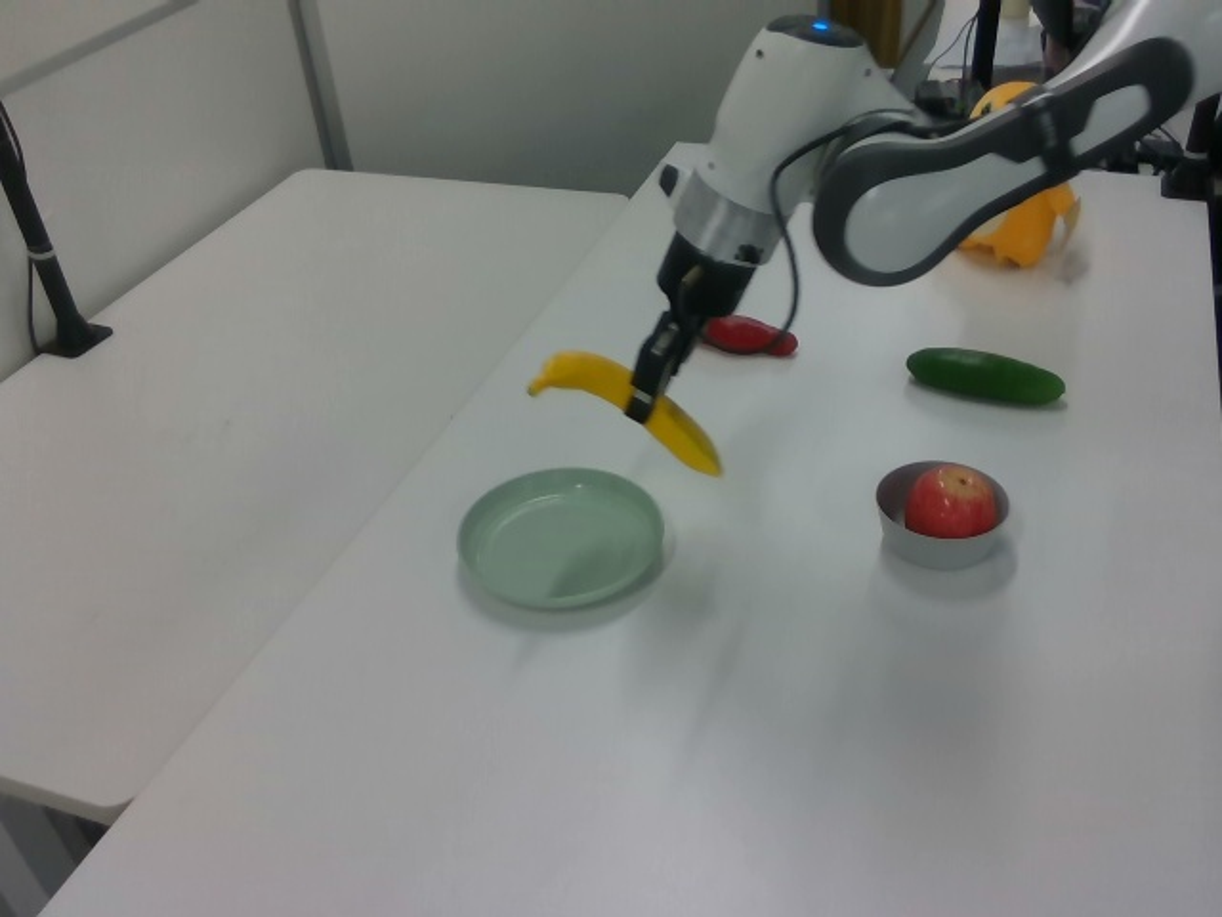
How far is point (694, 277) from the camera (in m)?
0.94
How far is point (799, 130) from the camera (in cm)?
85.1
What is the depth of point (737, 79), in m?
0.86
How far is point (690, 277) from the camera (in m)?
0.94
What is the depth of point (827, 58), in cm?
82.4
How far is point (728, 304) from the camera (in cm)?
95.3
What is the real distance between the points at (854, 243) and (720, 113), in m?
0.16
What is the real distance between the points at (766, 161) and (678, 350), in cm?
18.8
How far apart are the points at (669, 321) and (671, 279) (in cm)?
3.5
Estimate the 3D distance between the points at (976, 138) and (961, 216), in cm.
5.2
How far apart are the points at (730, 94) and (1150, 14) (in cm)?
28.6
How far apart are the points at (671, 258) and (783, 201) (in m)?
0.10
